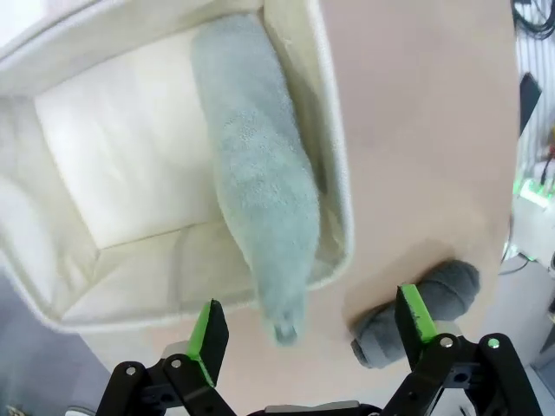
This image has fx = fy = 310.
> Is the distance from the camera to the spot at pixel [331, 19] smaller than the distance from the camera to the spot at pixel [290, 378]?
Yes
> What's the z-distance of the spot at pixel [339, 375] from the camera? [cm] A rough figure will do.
The spot at pixel [339, 375] sits about 51 centimetres away.
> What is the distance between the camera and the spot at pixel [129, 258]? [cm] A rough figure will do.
The depth is 29 centimetres.
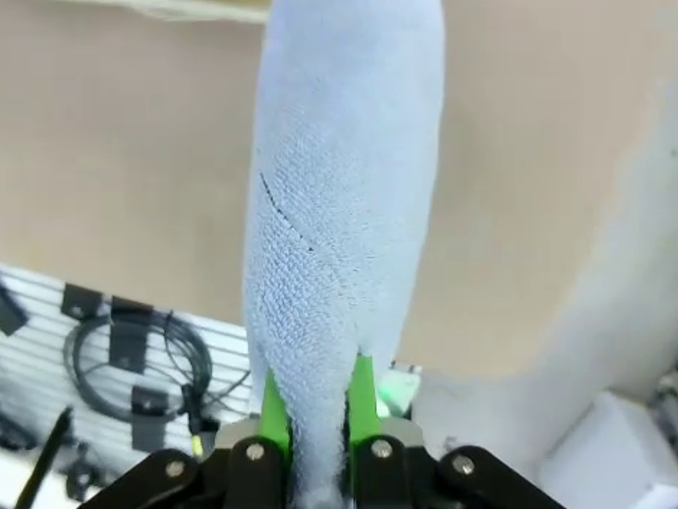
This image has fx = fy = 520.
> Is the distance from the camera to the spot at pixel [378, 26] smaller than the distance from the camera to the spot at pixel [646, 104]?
Yes
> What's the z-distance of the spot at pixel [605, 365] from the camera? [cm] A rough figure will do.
The spot at pixel [605, 365] sits about 175 centimetres away.
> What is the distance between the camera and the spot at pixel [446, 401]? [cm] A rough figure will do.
The depth is 181 centimetres.
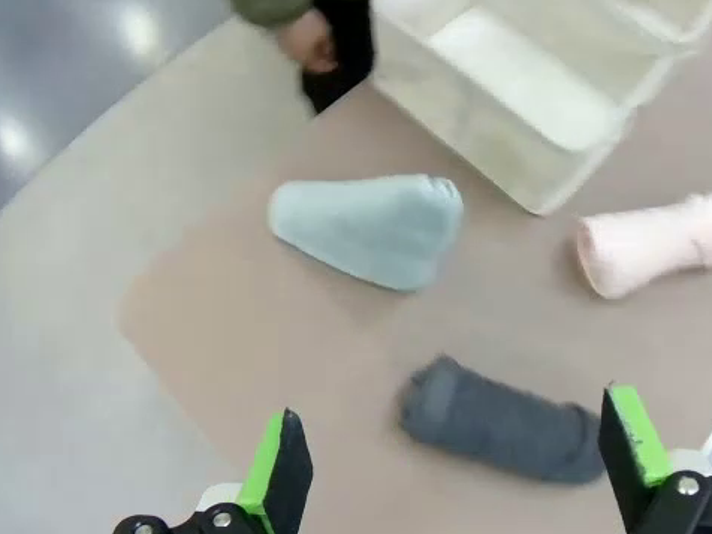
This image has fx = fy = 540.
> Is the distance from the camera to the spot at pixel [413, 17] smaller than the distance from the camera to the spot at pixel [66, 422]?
Yes
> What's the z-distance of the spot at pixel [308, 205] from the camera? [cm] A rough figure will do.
The spot at pixel [308, 205] sits about 53 centimetres away.
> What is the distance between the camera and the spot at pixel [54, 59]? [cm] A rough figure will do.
The depth is 180 centimetres.
